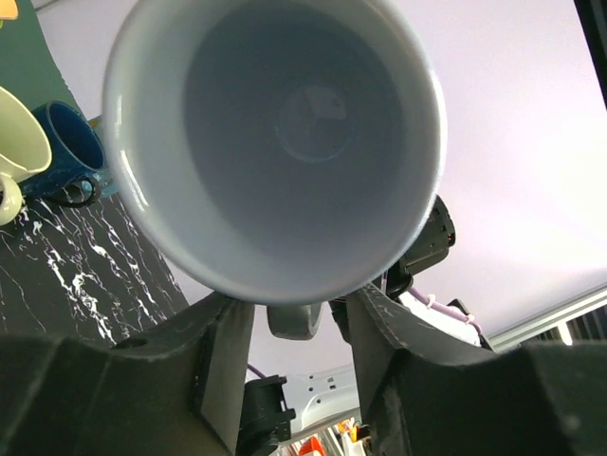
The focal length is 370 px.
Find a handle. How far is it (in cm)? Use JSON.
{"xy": [11, 199], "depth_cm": 29.7}
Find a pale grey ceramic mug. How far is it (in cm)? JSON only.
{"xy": [277, 128], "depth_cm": 11.2}
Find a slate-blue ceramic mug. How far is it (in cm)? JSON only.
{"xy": [58, 182], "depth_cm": 42.4}
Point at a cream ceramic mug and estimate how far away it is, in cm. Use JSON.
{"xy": [26, 156], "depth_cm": 35.2}
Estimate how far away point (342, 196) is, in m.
0.105
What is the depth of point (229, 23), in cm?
8.5
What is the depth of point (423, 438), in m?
0.065
